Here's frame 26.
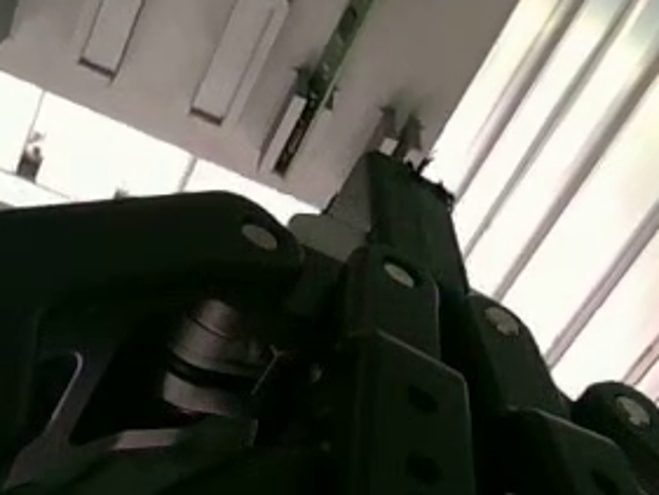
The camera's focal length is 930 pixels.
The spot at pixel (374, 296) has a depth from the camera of 112 millimeters.
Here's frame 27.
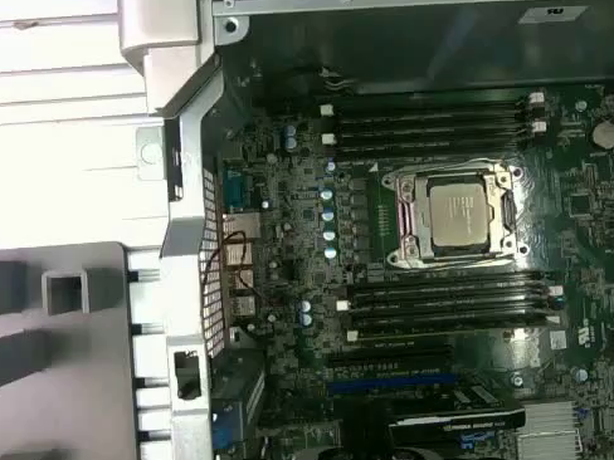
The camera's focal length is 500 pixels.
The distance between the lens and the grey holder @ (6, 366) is 333 millimeters.
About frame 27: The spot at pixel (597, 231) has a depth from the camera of 351 millimeters.
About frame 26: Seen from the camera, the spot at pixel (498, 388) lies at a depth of 111 millimeters.
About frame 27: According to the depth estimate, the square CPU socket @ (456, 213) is 348 millimeters from the camera.
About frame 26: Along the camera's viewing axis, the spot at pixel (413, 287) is 120 millimeters out.
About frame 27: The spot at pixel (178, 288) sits 206 millimeters from the camera.
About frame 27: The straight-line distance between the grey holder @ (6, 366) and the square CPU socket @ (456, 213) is 319 millimeters.
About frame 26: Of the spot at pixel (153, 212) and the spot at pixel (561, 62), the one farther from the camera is the spot at pixel (561, 62).
